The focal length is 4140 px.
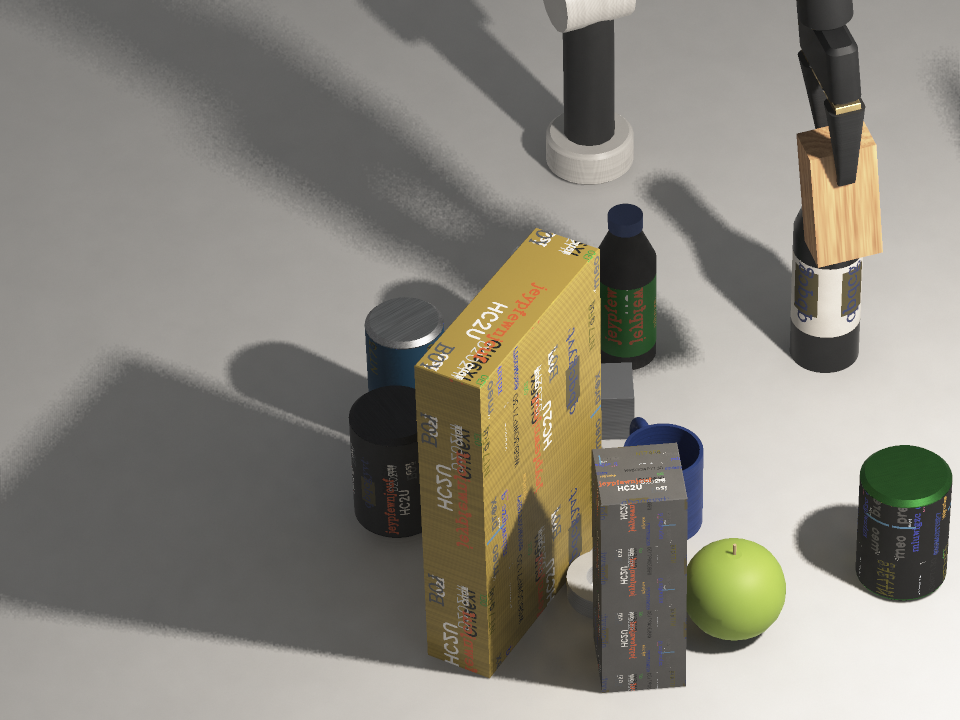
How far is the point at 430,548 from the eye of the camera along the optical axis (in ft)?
10.622

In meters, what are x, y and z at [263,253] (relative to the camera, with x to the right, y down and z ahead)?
(-0.194, -0.096, 3.715)

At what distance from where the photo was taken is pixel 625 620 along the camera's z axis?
3.230 meters

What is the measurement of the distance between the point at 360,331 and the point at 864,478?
538mm

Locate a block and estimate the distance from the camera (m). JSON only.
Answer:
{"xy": [836, 207], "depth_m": 3.246}

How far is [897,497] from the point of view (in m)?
3.284

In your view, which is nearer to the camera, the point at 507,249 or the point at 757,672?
the point at 757,672

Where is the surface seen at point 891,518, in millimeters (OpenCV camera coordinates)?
(327, 126, 3292)

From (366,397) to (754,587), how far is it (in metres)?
0.364

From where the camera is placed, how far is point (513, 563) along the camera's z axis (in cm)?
326.5

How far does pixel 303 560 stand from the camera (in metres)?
3.407

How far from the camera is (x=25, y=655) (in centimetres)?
333.0

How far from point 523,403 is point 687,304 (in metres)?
0.494

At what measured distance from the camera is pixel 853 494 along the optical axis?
3.451m

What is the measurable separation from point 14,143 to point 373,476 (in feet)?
2.143

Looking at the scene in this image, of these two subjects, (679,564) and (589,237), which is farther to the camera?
(589,237)

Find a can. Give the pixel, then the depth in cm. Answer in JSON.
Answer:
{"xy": [386, 461], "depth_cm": 336.5}

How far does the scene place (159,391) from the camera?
3.574m

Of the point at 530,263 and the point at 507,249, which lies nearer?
the point at 530,263
